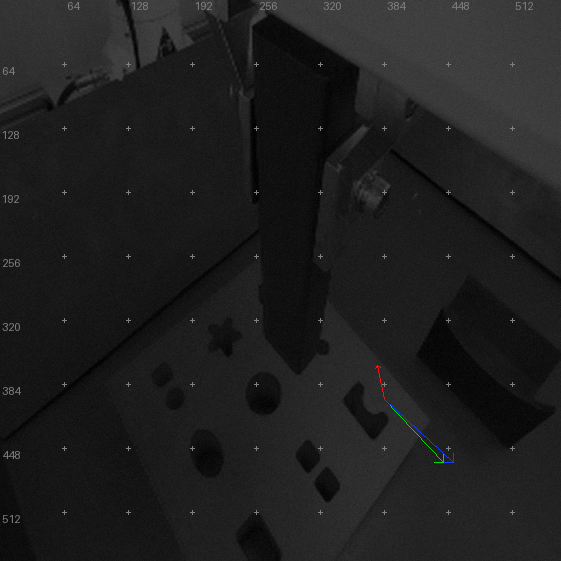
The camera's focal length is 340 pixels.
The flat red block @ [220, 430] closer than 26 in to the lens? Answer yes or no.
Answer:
Yes
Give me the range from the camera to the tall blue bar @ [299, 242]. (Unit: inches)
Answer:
Approximately 5.9 in
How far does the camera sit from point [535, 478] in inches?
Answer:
Approximately 14.2 in
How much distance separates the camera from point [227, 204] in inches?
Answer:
Approximately 18.8 in
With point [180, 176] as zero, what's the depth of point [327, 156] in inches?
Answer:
Approximately -12.7 in
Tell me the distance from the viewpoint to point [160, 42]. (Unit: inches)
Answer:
Approximately 24.1 in
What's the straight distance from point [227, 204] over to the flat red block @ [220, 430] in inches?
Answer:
Approximately 9.5 in
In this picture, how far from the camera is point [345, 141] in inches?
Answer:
Approximately 4.7 in
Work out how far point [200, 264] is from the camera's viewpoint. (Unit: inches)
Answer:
Approximately 18.1 in
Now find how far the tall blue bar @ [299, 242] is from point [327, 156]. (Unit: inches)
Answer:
Approximately 1.5 in
